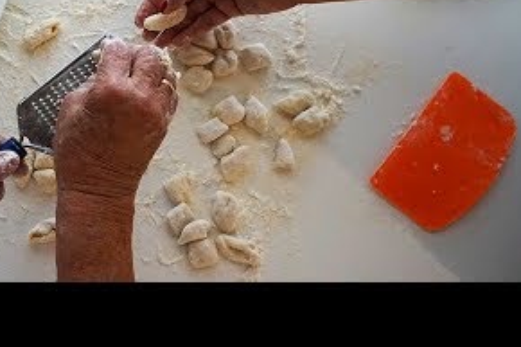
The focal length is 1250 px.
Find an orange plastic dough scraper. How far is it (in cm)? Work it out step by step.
Location: (448, 155)
Opposite edges: (405, 213), (489, 97)
Size in the image = √((489 − 405)² + (213 − 97)²) = 143 px
Actual size ≈ 12.1 cm
Distance = focal length × actual size / size in the image = 1250 × 12.1 / 143 = 105.8 cm
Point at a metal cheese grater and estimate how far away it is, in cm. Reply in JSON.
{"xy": [29, 126], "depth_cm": 103.2}
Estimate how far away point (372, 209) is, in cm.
106.0
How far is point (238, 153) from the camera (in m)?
1.067
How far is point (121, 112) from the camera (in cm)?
94.4
